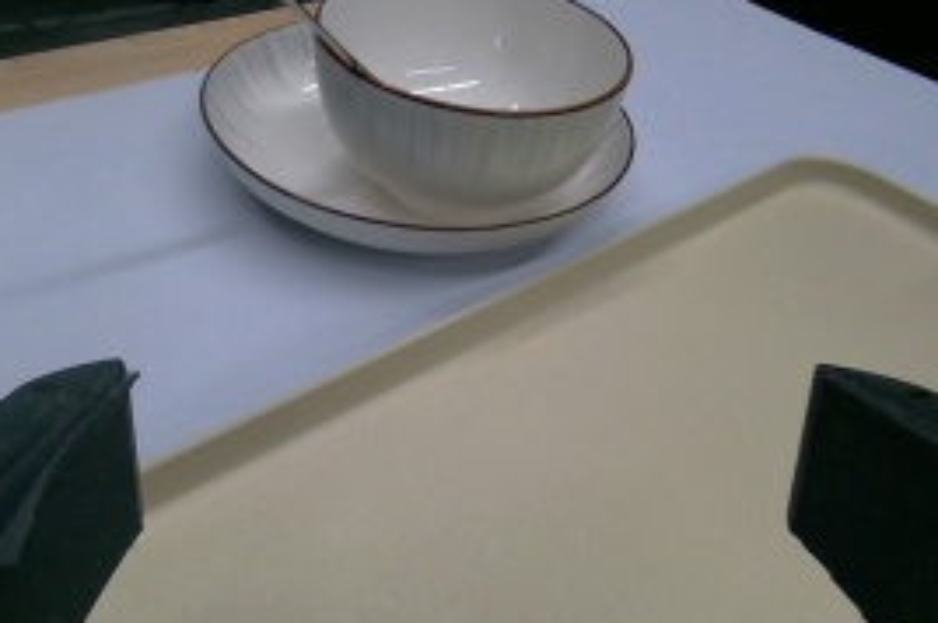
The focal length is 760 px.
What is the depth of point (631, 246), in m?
0.291
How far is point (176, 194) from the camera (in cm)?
31.2
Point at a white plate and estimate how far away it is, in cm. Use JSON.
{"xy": [292, 166], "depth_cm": 32.2}
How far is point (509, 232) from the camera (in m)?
0.265
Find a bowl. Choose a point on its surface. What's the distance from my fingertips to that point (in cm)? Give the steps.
Where the fingertips would meet: pixel (457, 411), depth ≈ 11.4 cm
Bowl: pixel (477, 117), depth ≈ 23.5 cm
Ahead = object depth - fingertip depth = 23.5 - 11.4 = 12.1 cm
Right of the fingertips ≈ 1.7 cm
Down from the fingertips ≈ -8.3 cm
Total distance = √(ahead² + right² + down²) = √(12.1² + 1.7² + (-8.3)²) = 14.8 cm
